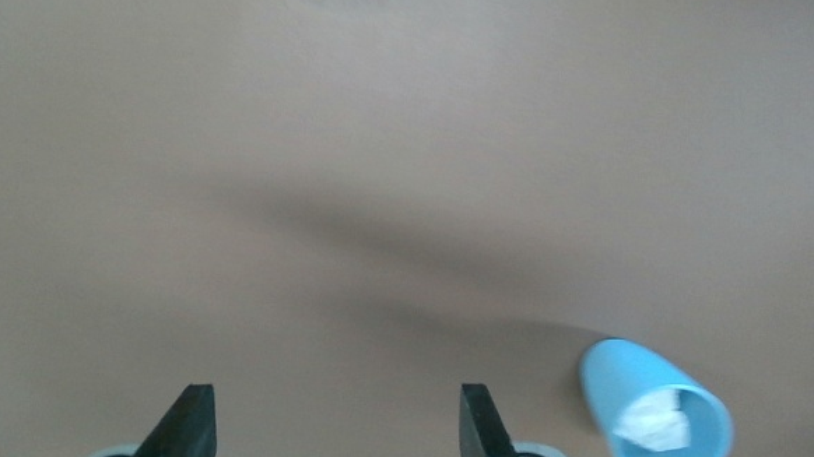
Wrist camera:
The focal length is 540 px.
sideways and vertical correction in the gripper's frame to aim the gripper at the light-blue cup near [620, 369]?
It's 19.8 cm right and 8.6 cm down in the gripper's frame.
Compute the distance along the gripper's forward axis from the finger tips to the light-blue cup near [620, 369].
About 23.5 cm along the axis.
